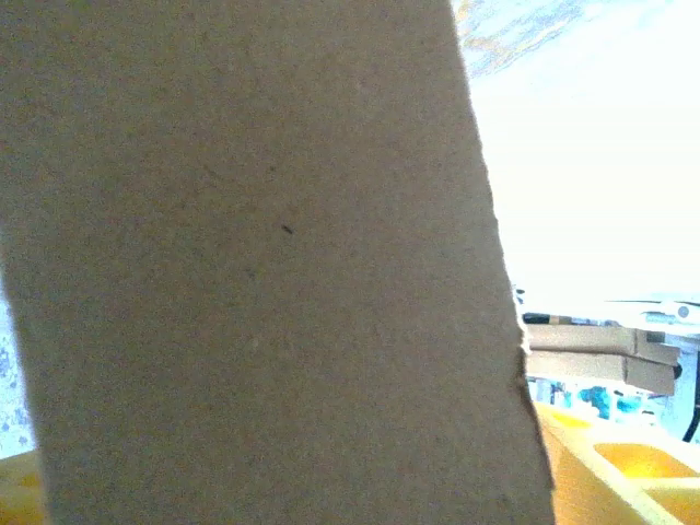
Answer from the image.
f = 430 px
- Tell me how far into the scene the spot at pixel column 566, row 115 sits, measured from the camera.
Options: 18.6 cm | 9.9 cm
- 9.9 cm
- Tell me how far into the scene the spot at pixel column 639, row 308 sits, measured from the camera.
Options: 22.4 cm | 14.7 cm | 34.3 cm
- 34.3 cm
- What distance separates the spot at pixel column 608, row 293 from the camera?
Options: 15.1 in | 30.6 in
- 15.1 in
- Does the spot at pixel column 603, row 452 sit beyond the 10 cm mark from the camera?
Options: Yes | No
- No
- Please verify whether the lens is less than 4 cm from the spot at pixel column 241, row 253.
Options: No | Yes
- No
